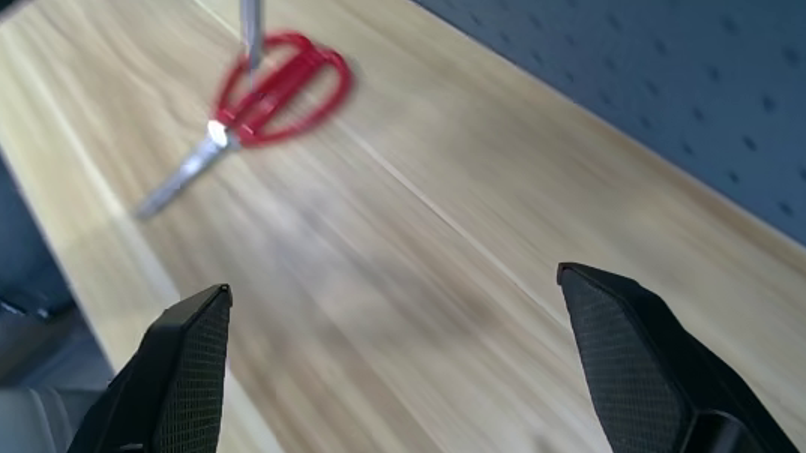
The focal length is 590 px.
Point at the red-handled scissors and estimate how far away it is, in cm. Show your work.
Position in the image: (240, 125)
Edge pixels: (138, 215), (328, 49)
Size in pixels = √((328 - 138)² + (215 - 49)²) = 252 px
Physical size ≈ 16.1 cm
Depth = focal length × physical size / size in pixels = 590 × 16.1 / 252 = 37.7 cm
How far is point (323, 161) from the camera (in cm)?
35.5
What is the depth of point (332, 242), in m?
0.33
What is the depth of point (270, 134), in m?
0.36
